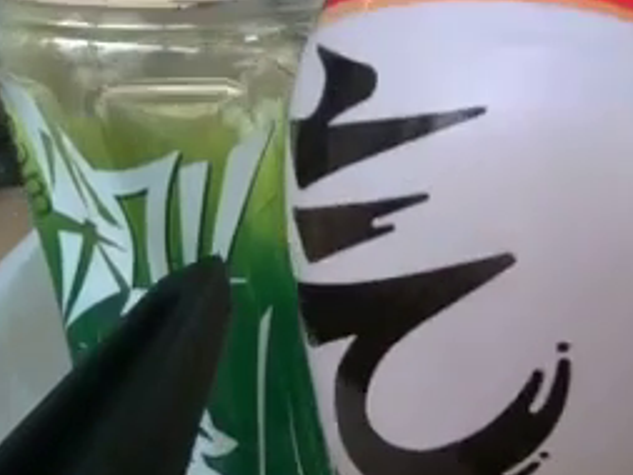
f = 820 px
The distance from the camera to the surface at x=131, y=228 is 16.8 centimetres.
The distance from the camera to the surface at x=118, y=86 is 15.4 centimetres.
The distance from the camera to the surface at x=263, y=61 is 15.5 centimetres.
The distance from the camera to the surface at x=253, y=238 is 17.1 centimetres.
